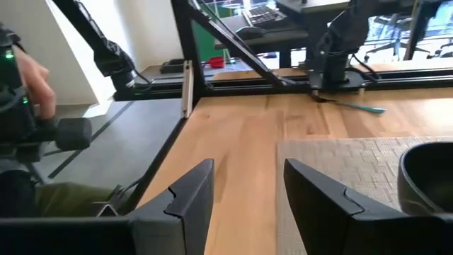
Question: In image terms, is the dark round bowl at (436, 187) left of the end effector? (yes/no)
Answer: no

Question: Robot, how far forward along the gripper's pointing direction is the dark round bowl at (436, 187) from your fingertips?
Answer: Still 11.6 centimetres.

